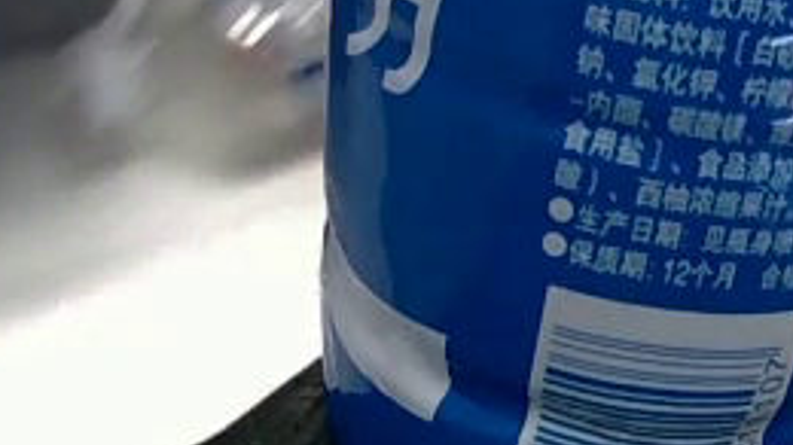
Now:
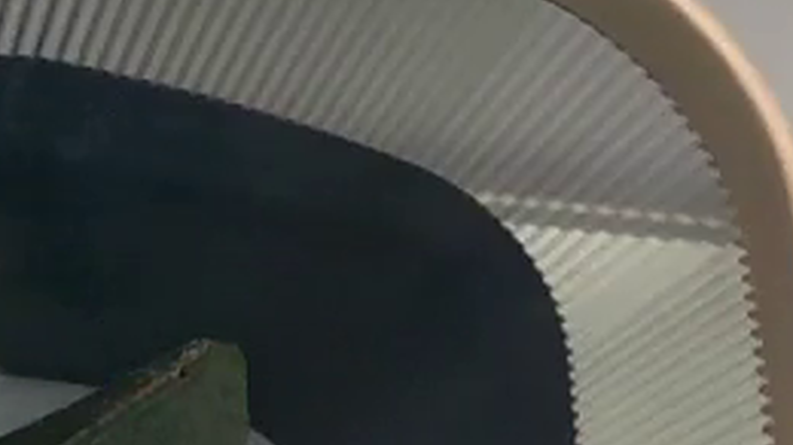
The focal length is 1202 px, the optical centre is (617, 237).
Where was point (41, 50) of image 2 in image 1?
out of view
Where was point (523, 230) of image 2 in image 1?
out of view
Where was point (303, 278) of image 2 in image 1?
out of view
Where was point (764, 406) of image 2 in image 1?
out of view
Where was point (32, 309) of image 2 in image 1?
out of view
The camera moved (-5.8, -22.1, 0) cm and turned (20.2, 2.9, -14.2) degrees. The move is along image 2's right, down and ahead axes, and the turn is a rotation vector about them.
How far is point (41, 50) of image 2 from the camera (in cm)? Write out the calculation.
Match in image 1: out of view, so can't triangulate
Estimated depth ≈ 32.8 cm
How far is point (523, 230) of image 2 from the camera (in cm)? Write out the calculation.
Match in image 1: out of view, so can't triangulate
Estimated depth ≈ 38.5 cm
